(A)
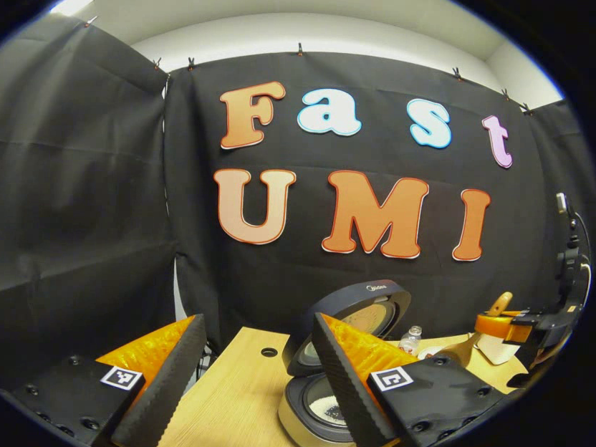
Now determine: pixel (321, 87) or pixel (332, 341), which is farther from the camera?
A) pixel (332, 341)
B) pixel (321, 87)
B)
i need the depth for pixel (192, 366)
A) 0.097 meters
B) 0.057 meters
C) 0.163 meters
A)
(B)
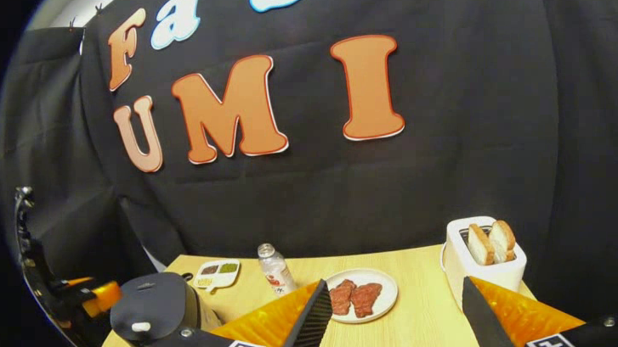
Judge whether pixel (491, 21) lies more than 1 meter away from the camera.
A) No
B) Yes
A)
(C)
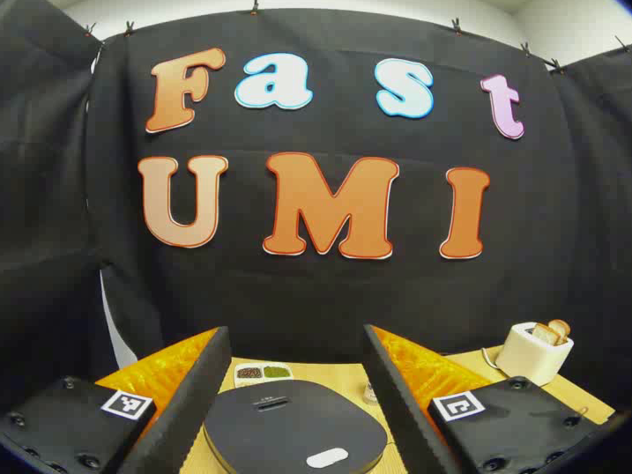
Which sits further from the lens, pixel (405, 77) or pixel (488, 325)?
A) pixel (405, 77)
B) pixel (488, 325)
B)
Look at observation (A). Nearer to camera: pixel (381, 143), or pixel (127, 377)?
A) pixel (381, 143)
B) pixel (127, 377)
B)
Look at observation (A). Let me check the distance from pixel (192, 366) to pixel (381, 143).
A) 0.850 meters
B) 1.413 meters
A)
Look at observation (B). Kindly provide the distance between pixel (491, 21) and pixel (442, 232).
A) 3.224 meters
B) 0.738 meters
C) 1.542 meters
B)
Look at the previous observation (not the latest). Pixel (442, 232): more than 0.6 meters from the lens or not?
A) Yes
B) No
A)
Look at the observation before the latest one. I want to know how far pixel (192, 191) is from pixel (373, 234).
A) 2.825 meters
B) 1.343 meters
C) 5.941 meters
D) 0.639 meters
D)
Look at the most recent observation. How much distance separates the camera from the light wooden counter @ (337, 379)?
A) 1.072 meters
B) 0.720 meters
B)
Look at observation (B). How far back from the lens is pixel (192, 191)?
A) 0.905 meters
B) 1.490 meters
A)
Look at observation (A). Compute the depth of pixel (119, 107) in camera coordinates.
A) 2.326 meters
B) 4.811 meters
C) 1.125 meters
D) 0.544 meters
D)
